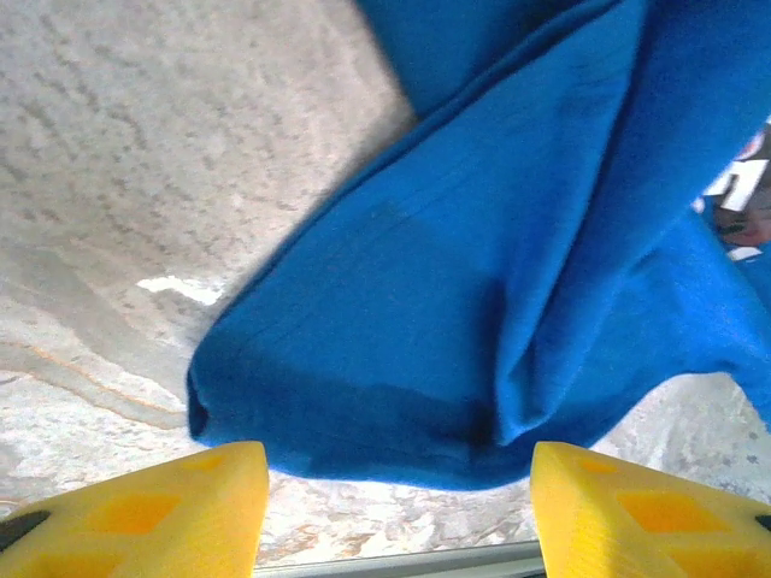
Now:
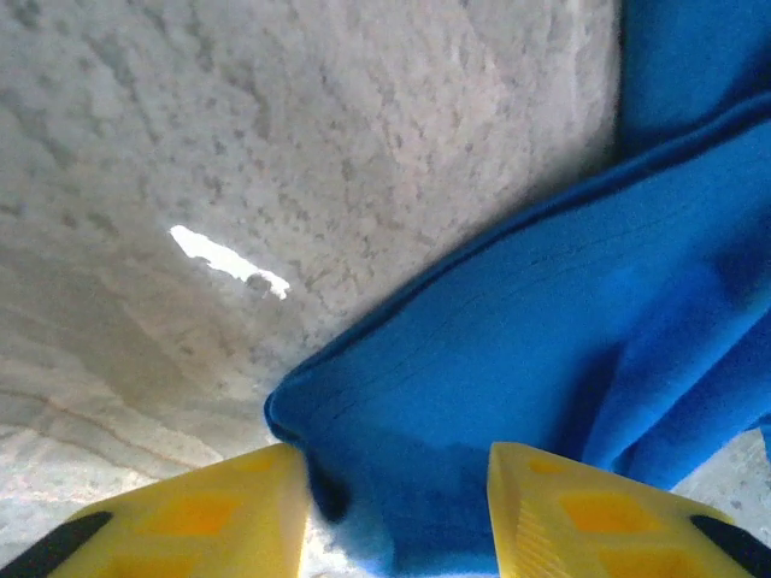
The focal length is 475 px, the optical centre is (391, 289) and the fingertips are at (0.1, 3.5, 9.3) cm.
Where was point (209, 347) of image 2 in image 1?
[144, 302]
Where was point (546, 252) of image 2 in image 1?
[381, 202]
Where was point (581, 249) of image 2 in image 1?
[406, 199]
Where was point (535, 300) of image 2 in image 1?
[393, 246]
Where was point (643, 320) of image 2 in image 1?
[508, 256]
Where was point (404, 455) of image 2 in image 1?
[334, 394]
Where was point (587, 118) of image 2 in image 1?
[382, 104]
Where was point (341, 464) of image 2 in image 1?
[275, 404]
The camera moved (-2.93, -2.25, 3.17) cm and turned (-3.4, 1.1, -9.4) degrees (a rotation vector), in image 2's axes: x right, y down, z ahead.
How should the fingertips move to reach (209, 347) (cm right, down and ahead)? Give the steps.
Same point in image 1: (144, 302)
Lens distortion: small
Corrected for the turn = (144, 302) rotated by (3.4, -1.1, 9.4) degrees = (135, 232)
Disparity in y = 232 − 347 = -115 px
Pixels from centre = 232 − 289 = -57 px
Depth = (focal length × move down − pixels from centre × move ahead) ÷ disparity = (475 × (-2.25) − (-57) × 3.17) ÷ (-115) = (-1068.75 − (-180.69)) ÷ (-115) = -888.06 ÷ (-115) = 7.7 cm
Right of the camera = (x − centre x) × depth ÷ focal length = (209 − 391) × 7.7 ÷ 475 = -3.0 cm
Down from the camera = (y − centre y) × depth ÷ focal length = (347 − 289) × 7.7 ÷ 475 = 0.9 cm
From the fingertips = (right, down, depth) − fingertips = (-3.0, 0.9, 7.7) − (0.1, 3.5, 9.3) = (-3.1, -2.6, -1.6) cm
Between the fingers? no
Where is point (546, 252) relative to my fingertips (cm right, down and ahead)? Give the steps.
Same point in image 1: (381, 202)
Lens distortion: small
Corrected for the turn = (381, 202) rotated by (3.4, -1.1, 9.4) degrees = (389, 171)
Disparity in x = 389 − 546 = -157 px
Pixels from centre = 389 − 391 = -2 px
Depth = (focal length × move right − pixels from centre × move ahead) ÷ disparity = (475 × (-2.93) − (-2) × 3.17) ÷ (-157) = (-1391.75 − (-6.34)) ÷ (-157) = -1385.41 ÷ (-157) = 8.8 cm
Right of the camera = (x − centre x) × depth ÷ focal length = (546 − 391) × 8.8 ÷ 475 = 2.9 cm
Down from the camera = (y − centre y) × depth ÷ focal length = (252 − 289) × 8.8 ÷ 475 = -0.7 cm
From the fingertips = (right, down, depth) − fingertips = (2.9, -0.7, 8.8) − (0.1, 3.5, 9.3) = (2.8, -4.2, -0.5) cm
Between the fingers? no
